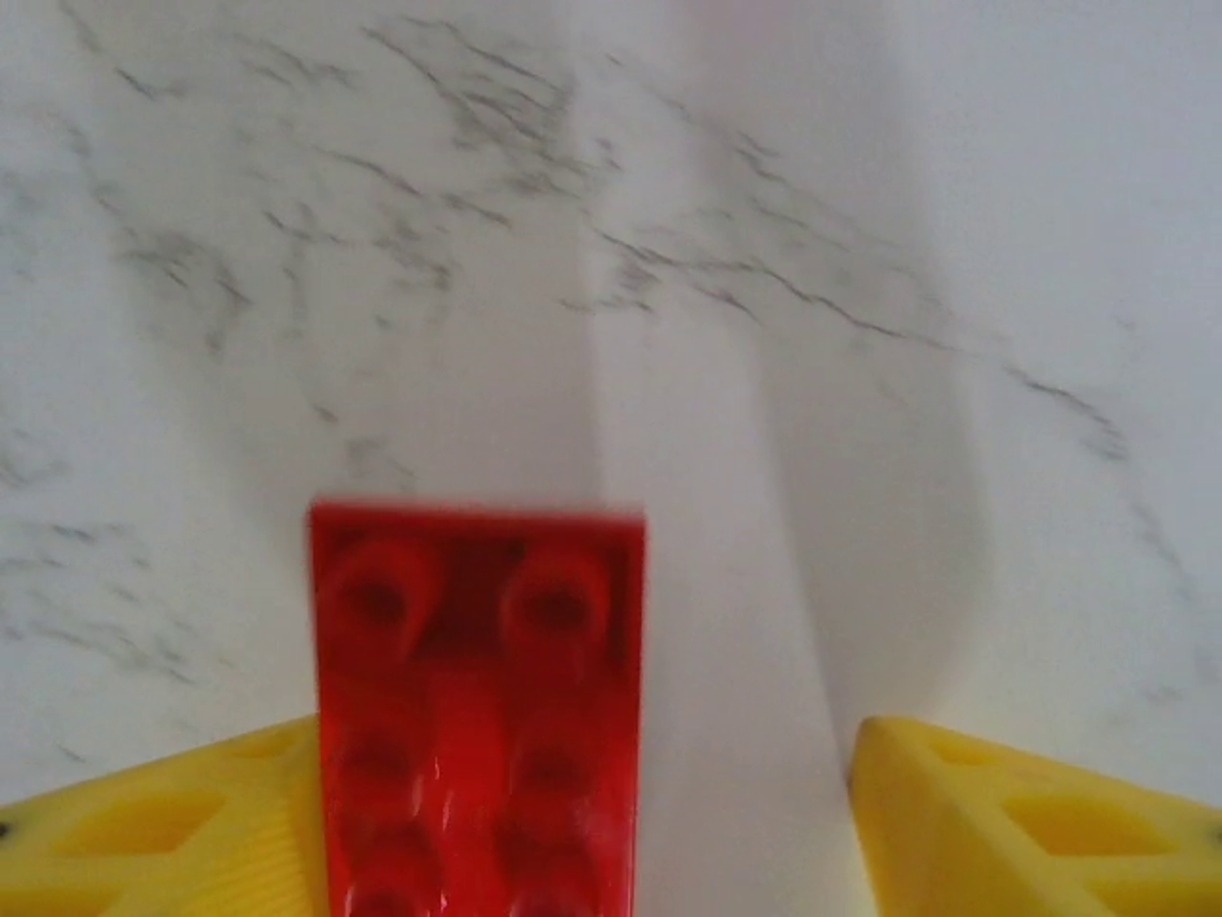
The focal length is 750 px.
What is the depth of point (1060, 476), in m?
0.101
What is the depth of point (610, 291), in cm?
11.1
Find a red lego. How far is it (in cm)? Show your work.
Location: (478, 702)
Edge pixels: (321, 709), (638, 709)
Apparent size = 638 - 321 = 317 px
Real size ~ 3.3 cm
Distance = focal length * real size / apparent size = 750 * 3.3 / 317 = 7.8 cm
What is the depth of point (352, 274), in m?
0.115
